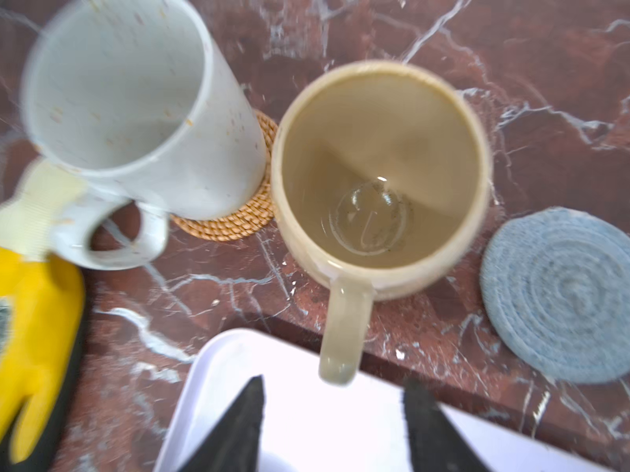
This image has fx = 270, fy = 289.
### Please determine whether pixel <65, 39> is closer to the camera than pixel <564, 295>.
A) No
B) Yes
B

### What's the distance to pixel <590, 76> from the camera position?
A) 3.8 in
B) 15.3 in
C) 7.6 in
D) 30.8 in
C

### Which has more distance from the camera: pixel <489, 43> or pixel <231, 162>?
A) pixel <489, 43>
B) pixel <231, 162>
A

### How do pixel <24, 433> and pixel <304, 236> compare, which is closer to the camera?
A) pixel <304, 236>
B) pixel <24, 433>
A

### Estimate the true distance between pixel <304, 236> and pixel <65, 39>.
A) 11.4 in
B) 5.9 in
B

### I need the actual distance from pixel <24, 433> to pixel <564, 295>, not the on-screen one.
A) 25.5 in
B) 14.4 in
B

